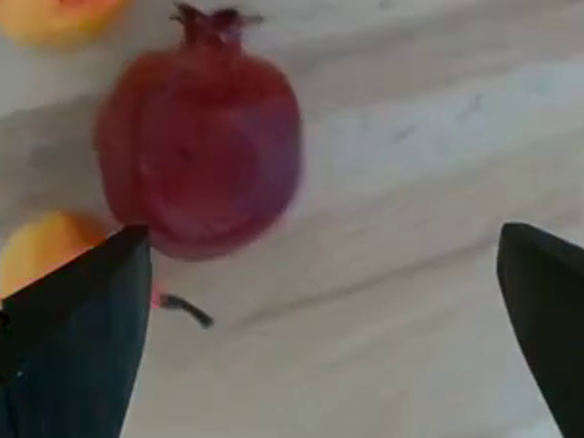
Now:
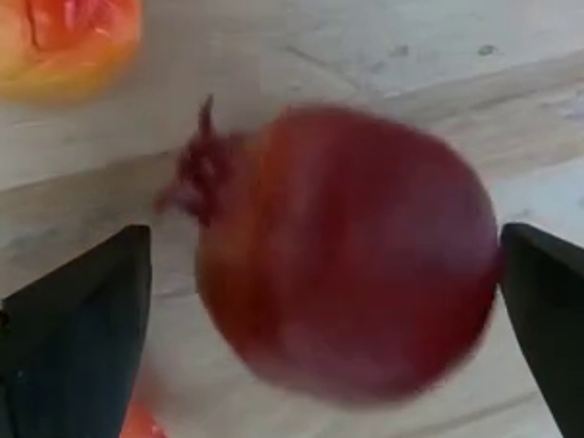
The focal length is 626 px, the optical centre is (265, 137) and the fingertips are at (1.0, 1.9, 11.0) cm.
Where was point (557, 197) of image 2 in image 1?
[438, 116]
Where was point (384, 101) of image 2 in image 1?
[308, 42]
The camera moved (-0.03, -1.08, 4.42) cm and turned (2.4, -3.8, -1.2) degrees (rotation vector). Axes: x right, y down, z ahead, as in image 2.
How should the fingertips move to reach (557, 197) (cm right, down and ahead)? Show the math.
In image 1: (438, 116)
Lens distortion: small
Corrected for the turn = (438, 116) rotated by (-2.4, 3.8, 1.2) degrees = (484, 146)
Shift in x = 484 - 557 = -73 px
Pixels from centre = 484 - 265 = 219 px
Depth = (focal length · move right - pixels from centre · move ahead) / shift = (626 · (-0.03) - 219 · 4.42) / (-73) = (-18.78 - 967.98) / (-73) = -986.76 / (-73) = 13.5 cm
Right of the camera = (x - centre x) · depth / focal length = (557 - 265) · 13.5 / 626 = 6.3 cm
Down from the camera = (y - centre y) · depth / focal length = (197 - 137) · 13.5 / 626 = 1.3 cm
Offset = (right, down, depth) - fingertips = (6.3, 1.3, 13.5) - (1.0, 1.9, 11.0) = (5.3, -0.6, 2.5) cm
Is that point where the fingertips would close? no
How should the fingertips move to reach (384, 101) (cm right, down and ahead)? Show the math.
In image 1: (308, 42)
Lens distortion: small
Corrected for the turn = (308, 42) rotated by (-2.4, 3.8, 1.2) degrees = (351, 69)
Shift in x = 351 - 384 = -33 px
Pixels from centre = 351 - 265 = 86 px
Depth = (focal length · move right - pixels from centre · move ahead) / shift = (626 · (-0.03) - 86 · 4.42) / (-33) = (-18.78 - 380.12) / (-33) = -398.9 / (-33) = 12.1 cm
Right of the camera = (x - centre x) · depth / focal length = (384 - 265) · 12.1 / 626 = 2.3 cm
Down from the camera = (y - centre y) · depth / focal length = (101 - 137) · 12.1 / 626 = -0.7 cm
Offset = (right, down, depth) - fingertips = (2.3, -0.7, 12.1) - (1.0, 1.9, 11.0) = (1.3, -2.6, 1.1) cm
Is that point where the fingertips would close? no
